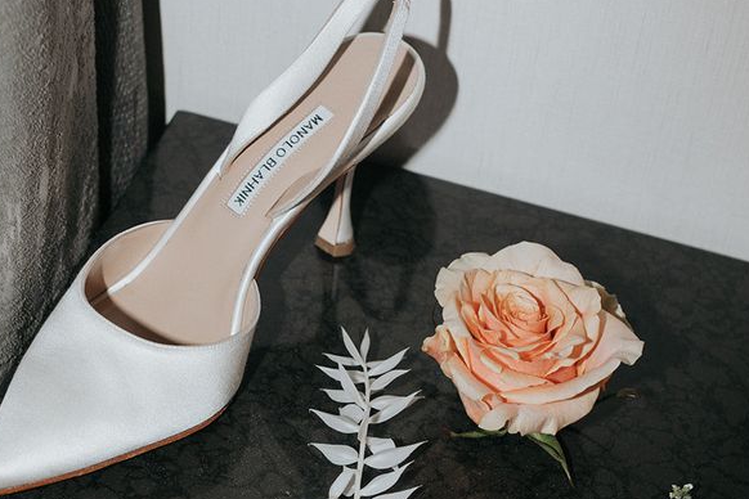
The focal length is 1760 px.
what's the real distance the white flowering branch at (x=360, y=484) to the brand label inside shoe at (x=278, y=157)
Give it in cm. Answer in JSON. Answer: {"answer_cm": 15.3}
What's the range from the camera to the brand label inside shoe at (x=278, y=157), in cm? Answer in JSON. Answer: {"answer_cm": 71.9}
